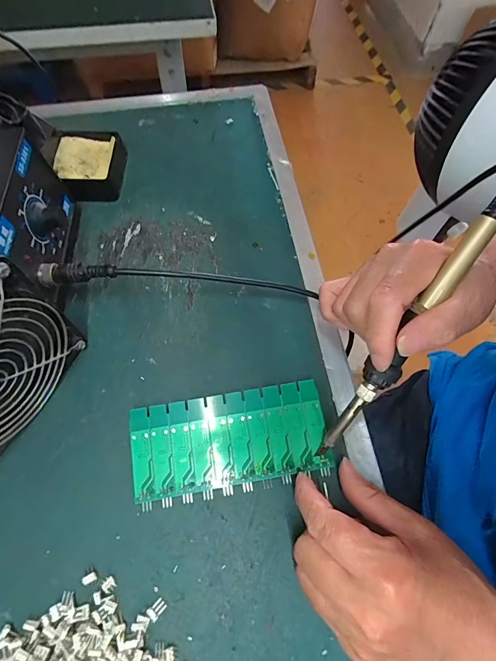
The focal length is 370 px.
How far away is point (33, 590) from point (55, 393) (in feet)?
0.42

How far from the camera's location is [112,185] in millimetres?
365

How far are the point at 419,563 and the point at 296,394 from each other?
12.3 centimetres

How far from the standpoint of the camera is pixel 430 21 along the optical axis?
1542 mm

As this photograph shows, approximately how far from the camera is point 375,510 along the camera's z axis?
22.6cm

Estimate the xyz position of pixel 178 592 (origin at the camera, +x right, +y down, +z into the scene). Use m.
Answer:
(-0.044, 0.166, 0.231)

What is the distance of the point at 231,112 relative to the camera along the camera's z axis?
0.42 m

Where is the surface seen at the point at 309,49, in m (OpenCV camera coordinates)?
(0.272, -1.238, 1.609)

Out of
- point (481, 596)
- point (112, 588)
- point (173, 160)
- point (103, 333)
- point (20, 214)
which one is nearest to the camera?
point (481, 596)

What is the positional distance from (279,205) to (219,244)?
0.250 feet

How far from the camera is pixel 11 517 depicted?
0.25 meters

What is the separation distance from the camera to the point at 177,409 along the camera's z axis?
26.8 centimetres

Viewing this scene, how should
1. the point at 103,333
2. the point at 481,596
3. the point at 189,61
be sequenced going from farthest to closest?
the point at 189,61 → the point at 103,333 → the point at 481,596

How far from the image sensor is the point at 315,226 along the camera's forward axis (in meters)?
1.38

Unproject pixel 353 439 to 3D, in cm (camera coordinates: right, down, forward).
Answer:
(7.8, 8.1, 27.0)

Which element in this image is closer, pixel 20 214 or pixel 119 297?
pixel 20 214

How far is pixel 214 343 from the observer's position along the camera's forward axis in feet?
1.01

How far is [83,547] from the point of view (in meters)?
0.24

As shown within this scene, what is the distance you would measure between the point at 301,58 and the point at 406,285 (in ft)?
5.85

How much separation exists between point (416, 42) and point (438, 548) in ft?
7.19

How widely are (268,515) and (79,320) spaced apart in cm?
21.6

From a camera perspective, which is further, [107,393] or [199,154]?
[199,154]

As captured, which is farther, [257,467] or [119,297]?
[119,297]
